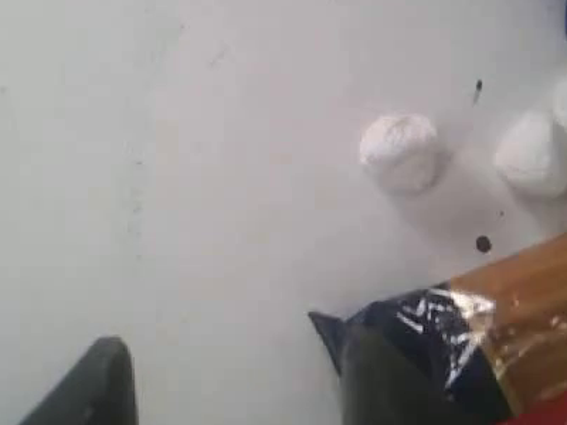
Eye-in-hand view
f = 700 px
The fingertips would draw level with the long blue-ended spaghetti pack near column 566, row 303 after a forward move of 5 cm.
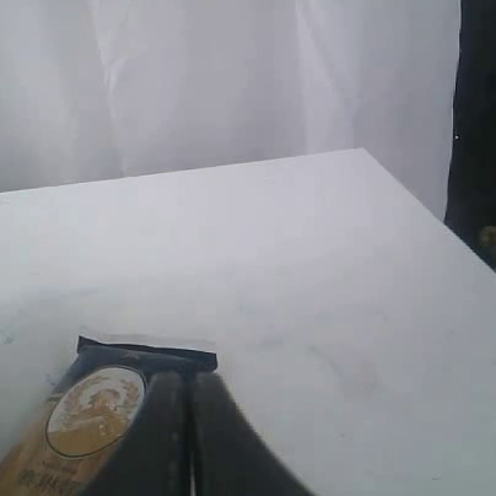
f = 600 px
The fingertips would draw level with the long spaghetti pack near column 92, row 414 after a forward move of 19 cm.
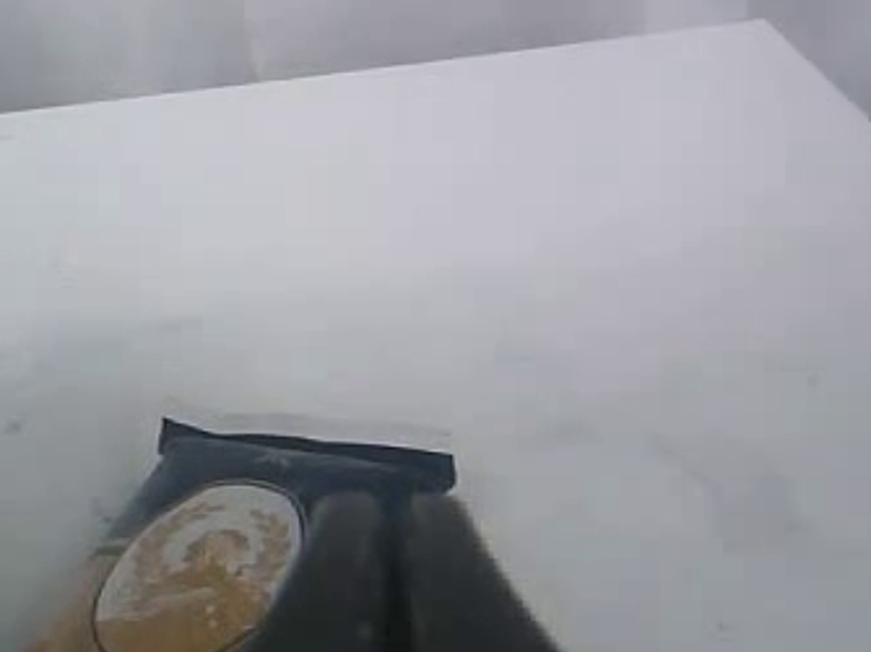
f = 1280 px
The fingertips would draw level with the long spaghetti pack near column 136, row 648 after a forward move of 17 cm.
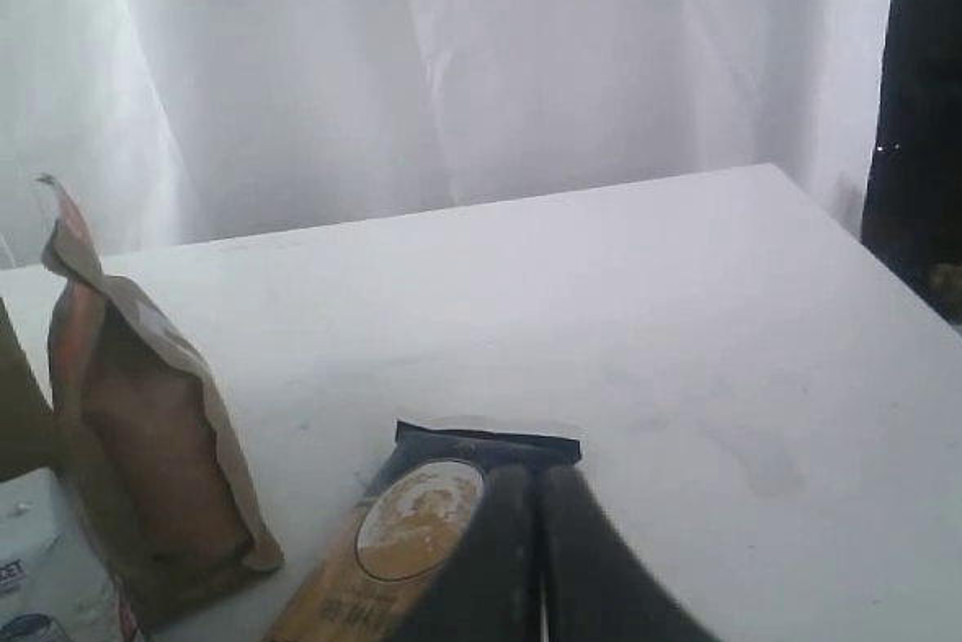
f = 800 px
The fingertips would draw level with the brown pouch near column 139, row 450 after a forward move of 18 cm.
